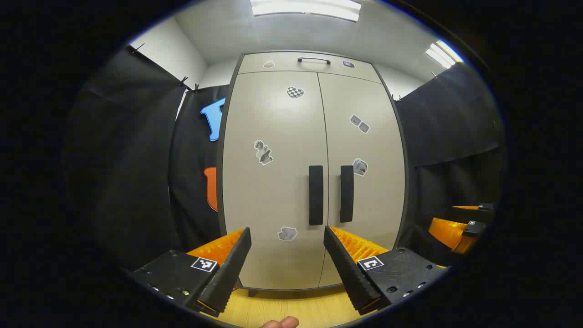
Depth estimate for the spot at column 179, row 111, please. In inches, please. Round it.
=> Approximately 27 inches.
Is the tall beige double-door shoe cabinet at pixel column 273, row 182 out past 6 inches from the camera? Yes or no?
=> yes
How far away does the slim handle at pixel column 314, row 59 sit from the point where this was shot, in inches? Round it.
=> Somewhere near 14 inches.
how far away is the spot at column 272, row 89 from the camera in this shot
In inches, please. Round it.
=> The depth is 13 inches.
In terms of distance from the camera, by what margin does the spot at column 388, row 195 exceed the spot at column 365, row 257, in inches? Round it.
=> That's about 9 inches.
